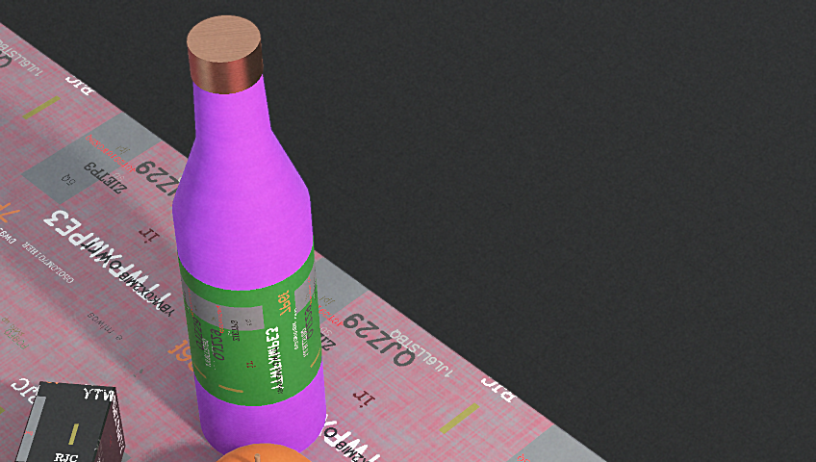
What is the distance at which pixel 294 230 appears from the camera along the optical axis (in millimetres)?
1035

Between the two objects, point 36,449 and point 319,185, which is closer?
point 36,449

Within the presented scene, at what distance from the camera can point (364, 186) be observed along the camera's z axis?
2.411m

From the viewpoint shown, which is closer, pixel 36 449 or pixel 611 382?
pixel 36 449

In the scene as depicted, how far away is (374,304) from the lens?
3.919ft

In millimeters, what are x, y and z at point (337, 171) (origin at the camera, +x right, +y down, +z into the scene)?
(-71, -60, 2427)

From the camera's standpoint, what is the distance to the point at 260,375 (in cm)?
108.1

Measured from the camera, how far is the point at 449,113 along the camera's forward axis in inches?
97.89

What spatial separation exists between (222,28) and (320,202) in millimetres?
1409

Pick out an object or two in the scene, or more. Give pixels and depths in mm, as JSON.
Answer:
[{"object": "bottle", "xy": [246, 255], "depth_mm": 1028}]

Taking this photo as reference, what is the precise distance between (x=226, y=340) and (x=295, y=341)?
0.032 meters

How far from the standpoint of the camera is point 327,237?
2360mm

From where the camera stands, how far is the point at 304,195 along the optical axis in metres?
1.043

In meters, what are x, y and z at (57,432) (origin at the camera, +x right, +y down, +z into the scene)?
(-0.157, 0.091, 1.083)

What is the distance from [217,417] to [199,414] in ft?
0.078

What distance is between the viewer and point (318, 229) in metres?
2.368

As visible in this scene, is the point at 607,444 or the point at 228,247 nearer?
the point at 228,247

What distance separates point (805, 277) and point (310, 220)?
1321mm
